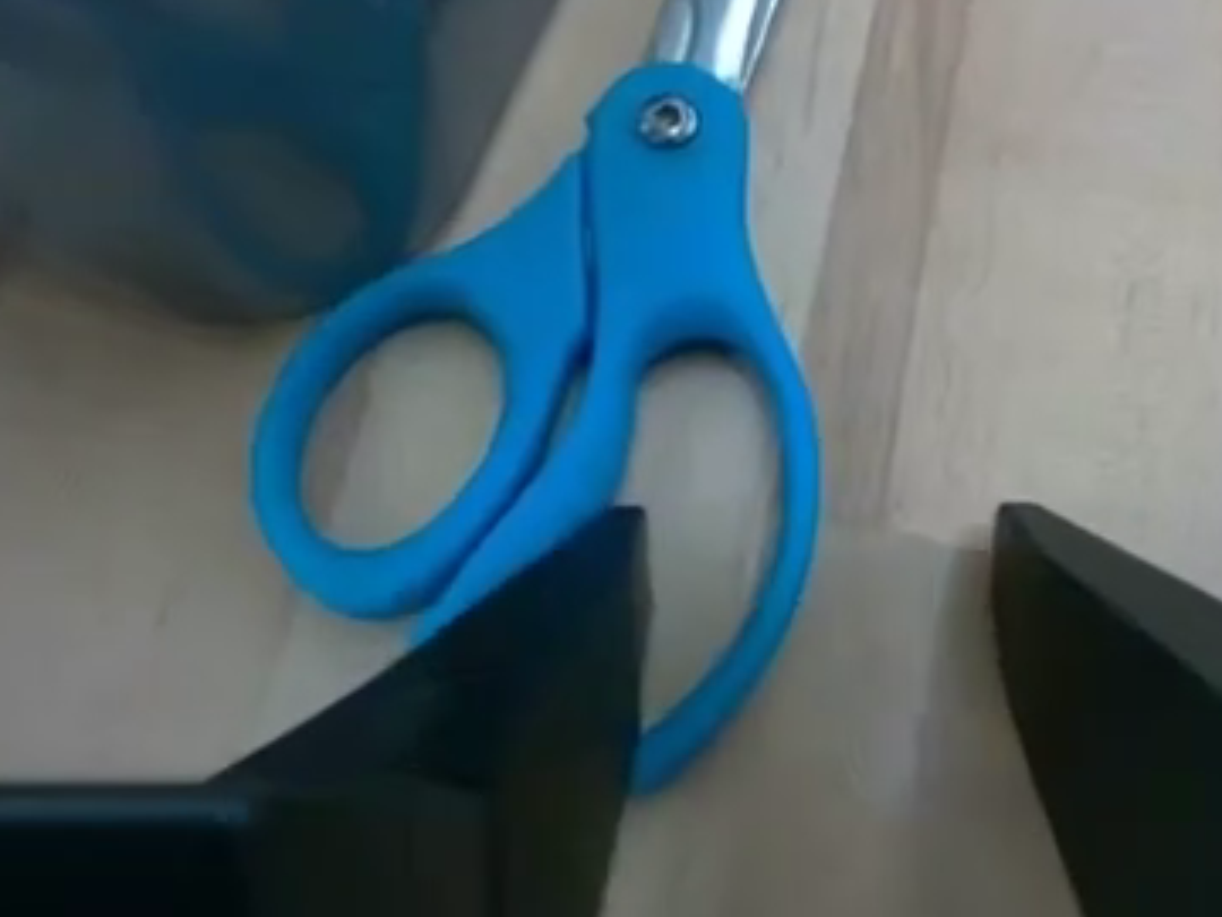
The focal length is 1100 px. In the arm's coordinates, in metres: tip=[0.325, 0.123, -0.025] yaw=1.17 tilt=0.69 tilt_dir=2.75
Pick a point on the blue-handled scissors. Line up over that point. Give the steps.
Blue-handled scissors: pixel (592, 382)
Where the gripper would land: (827, 550)
Gap right in the picture ≈ -0.022 m
Gap up in the picture ≈ 0.014 m
Picture right, in the arm's axes = (cos(yaw), sin(yaw)) = (cos(1.17), sin(1.17)) = (0.390, 0.921)
Picture up, in the arm's axes = (-sin(yaw), cos(yaw)) = (-0.921, 0.390)
Move = gap right × picture right + gap up × picture up = -0.022 × (0.390, 0.921) + 0.014 × (-0.921, 0.390) = (-0.021, -0.015) m
Target = tip + move = (0.325, 0.123) + (-0.021, -0.015) = (0.304, 0.108) m
Length of the move = √((-0.021)² + (-0.015)²) = 0.026 m
Lined up before moving (within 0.02 m)? 0.026 ≥ 0.02, so no
